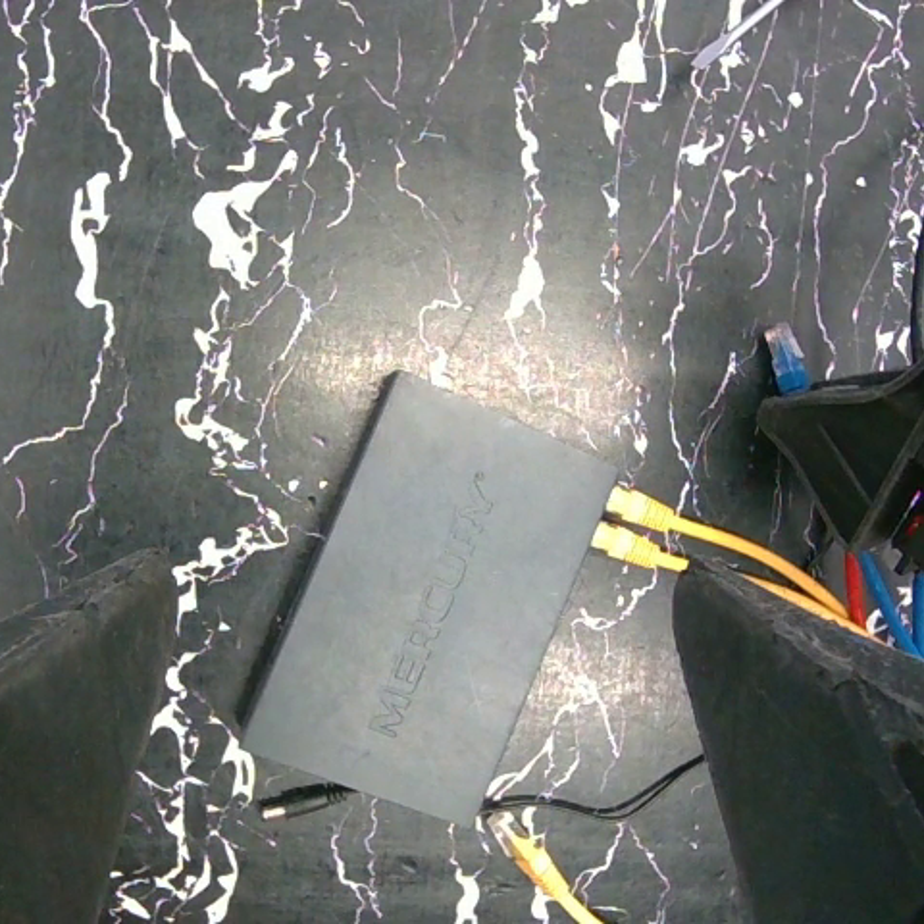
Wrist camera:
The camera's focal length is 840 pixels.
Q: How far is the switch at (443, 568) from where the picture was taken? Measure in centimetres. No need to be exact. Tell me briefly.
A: In camera coordinates, the switch at (443, 568) has a depth of 33 cm.
